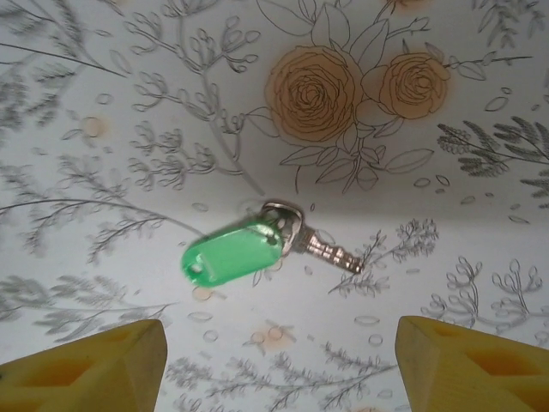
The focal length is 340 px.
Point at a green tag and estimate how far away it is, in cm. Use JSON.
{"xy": [235, 252], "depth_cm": 14.8}
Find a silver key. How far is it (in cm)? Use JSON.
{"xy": [302, 239], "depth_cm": 15.1}
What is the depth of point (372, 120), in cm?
13.9
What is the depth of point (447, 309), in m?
0.15
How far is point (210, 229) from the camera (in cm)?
15.3
